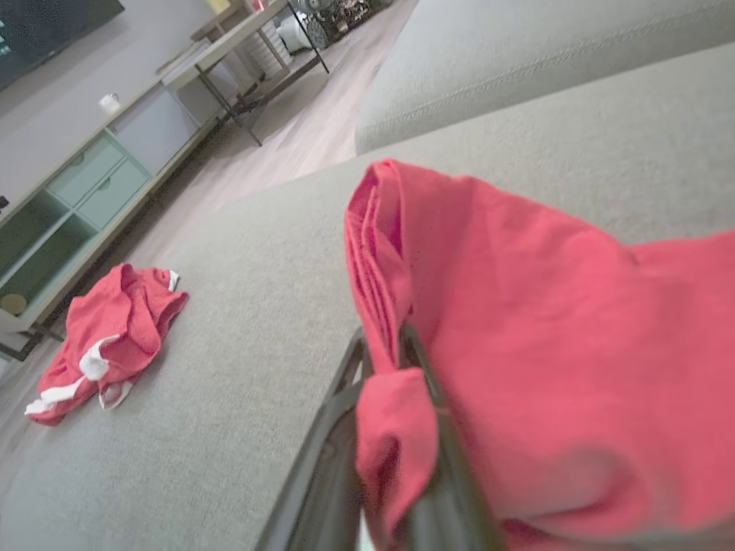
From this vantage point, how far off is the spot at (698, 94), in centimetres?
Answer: The spot at (698, 94) has a depth from the camera of 21.4 centimetres.
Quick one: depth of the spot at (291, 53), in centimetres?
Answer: The depth of the spot at (291, 53) is 335.0 centimetres.
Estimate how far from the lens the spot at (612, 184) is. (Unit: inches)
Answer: The camera sees the spot at (612, 184) at a depth of 7.7 inches.
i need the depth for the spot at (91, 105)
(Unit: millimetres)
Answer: The spot at (91, 105) sits 2229 millimetres from the camera.
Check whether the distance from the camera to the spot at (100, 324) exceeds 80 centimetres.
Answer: no
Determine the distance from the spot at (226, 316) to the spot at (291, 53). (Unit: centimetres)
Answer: The distance from the spot at (226, 316) to the spot at (291, 53) is 362.0 centimetres.
